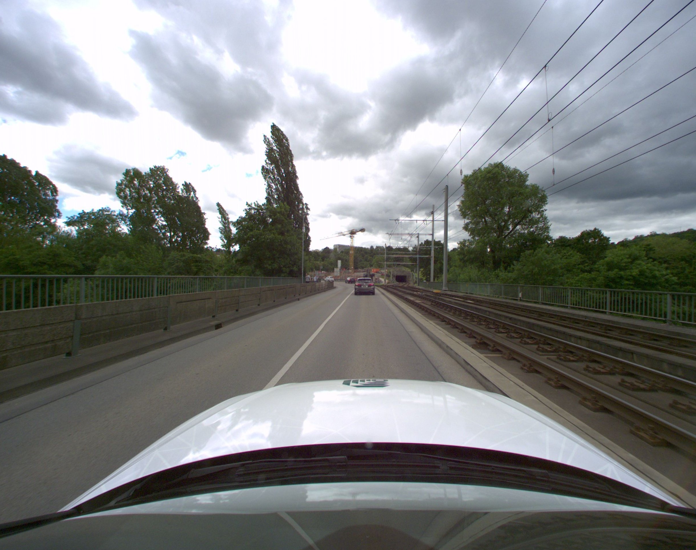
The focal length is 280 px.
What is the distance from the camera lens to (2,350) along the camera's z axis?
3834 millimetres

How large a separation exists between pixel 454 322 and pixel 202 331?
728 cm

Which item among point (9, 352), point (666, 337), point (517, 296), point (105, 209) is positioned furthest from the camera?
point (105, 209)

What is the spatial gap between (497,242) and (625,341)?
52076 mm

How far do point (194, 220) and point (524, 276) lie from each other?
56.5 metres

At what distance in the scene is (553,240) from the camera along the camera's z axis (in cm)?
4903

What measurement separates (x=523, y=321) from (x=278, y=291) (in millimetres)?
11434

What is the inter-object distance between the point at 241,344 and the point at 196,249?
5013 centimetres

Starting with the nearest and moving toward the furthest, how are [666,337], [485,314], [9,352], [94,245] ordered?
[9,352] → [666,337] → [485,314] → [94,245]

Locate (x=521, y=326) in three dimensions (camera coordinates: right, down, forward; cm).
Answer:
(552, 162, 859)

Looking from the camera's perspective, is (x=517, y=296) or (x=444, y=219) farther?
(x=444, y=219)

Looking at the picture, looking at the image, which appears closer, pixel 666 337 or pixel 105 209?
pixel 666 337

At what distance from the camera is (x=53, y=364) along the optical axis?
4.30 m

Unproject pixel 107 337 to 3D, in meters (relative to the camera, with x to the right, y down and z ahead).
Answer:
(-4.38, 1.13, 5.31)

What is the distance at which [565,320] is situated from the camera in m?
9.94

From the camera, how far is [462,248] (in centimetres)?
5607

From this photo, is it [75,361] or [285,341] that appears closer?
[75,361]

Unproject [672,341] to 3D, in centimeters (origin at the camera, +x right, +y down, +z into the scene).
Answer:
(787, 159, 635)

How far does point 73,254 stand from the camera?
43.2 meters

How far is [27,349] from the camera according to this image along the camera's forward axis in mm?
4064

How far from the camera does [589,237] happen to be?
151 ft

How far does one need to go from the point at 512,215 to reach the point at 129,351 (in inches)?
2259

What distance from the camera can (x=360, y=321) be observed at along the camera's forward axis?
9.54 metres
